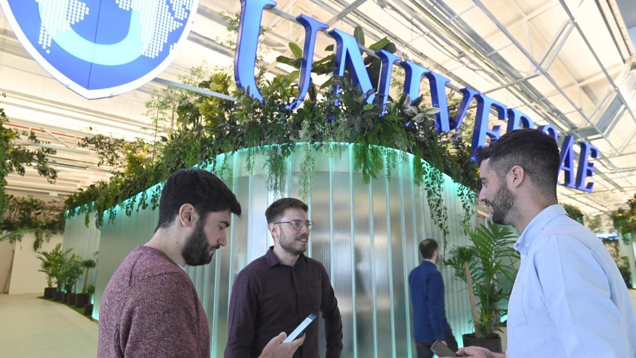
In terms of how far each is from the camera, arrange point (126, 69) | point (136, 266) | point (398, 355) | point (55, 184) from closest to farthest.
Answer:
point (136, 266)
point (126, 69)
point (398, 355)
point (55, 184)

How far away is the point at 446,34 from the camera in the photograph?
24.5 feet

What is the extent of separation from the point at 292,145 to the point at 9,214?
58.7ft

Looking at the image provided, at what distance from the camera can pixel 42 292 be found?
17.2 m

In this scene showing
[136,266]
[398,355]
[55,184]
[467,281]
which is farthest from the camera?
[55,184]

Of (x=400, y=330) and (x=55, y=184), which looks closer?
(x=400, y=330)

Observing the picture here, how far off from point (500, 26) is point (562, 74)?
4.30 meters

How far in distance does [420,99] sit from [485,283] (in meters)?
2.69

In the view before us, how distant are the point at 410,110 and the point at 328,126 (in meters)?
1.11

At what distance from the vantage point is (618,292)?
99cm

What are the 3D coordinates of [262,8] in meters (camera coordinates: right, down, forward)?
(-0.58, -1.74, 3.99)

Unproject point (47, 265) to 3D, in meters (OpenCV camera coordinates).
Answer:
(-9.69, 3.09, 13.56)

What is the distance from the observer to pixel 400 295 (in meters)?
4.23

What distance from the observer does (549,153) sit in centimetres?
120

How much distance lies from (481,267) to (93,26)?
4.93m

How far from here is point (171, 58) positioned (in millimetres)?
3253

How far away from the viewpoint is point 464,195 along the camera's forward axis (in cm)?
587

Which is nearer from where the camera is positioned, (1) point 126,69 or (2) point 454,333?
(1) point 126,69

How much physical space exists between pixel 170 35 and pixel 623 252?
21.5m

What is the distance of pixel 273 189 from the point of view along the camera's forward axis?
4.07m

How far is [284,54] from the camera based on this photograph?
7944mm

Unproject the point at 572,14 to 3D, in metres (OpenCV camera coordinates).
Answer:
(4.79, -3.09, 7.39)

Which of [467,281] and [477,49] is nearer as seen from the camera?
[467,281]
